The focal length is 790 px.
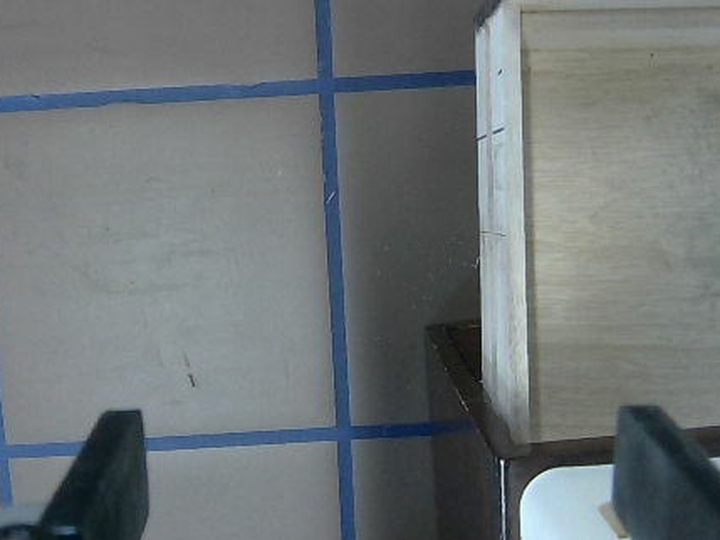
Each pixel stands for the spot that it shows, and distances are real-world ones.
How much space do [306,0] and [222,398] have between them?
27.1 centimetres

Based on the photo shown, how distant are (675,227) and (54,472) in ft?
1.406

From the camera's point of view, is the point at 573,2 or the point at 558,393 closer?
the point at 573,2

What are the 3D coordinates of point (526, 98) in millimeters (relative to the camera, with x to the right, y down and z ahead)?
(84, -88, 400)

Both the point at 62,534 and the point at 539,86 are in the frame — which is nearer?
the point at 62,534

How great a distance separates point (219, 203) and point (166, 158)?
0.147ft

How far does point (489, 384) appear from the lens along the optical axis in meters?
0.413

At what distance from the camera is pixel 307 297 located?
1.734 ft

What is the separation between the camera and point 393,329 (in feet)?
1.757

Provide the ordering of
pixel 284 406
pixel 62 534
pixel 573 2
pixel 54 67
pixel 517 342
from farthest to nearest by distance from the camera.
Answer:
pixel 284 406 > pixel 54 67 > pixel 517 342 > pixel 573 2 > pixel 62 534

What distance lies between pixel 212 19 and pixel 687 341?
0.337 meters

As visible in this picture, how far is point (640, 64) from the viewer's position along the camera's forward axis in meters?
0.402

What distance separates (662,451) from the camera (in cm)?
12.6

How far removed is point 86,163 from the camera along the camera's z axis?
1.654 ft

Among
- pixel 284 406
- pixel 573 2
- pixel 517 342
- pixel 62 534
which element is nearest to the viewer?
pixel 62 534

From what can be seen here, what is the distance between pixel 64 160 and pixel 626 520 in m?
0.448

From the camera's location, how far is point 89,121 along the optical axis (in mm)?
499

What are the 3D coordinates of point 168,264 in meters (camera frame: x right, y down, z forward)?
(-0.128, -0.004, 0.520)

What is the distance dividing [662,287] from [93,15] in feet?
1.231

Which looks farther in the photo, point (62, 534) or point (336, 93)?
point (336, 93)

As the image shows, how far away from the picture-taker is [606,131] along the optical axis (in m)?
0.403

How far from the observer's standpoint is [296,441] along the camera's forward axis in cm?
54.7

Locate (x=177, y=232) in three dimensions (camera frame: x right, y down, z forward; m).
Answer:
(-0.121, -0.025, 0.516)
